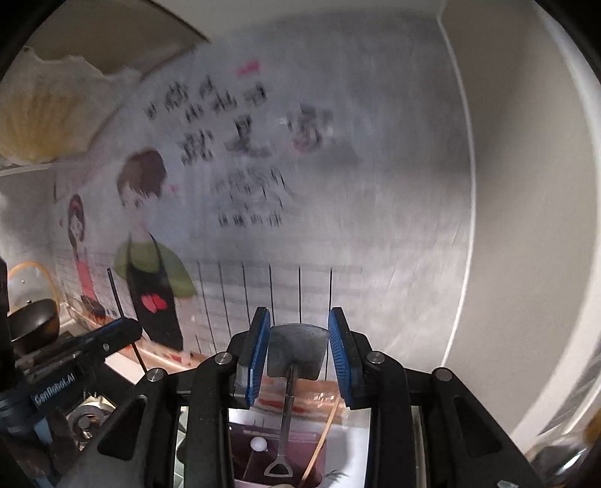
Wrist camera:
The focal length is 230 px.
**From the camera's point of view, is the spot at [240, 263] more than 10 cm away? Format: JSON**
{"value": true}

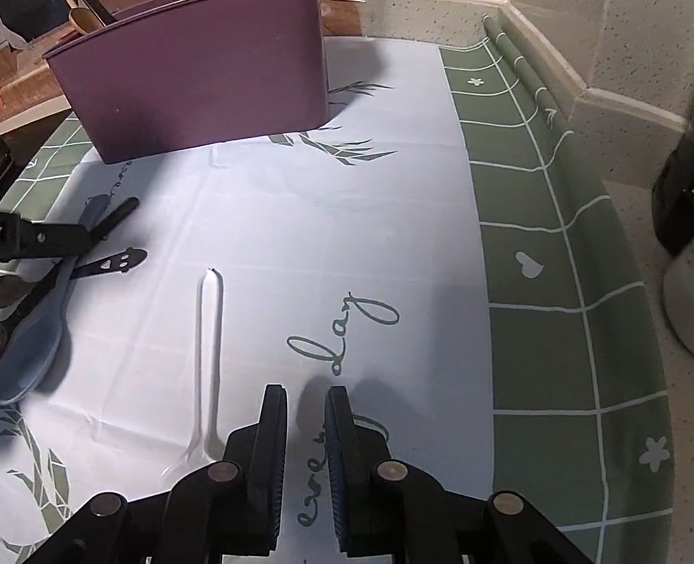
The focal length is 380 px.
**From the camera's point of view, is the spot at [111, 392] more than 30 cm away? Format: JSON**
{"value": false}

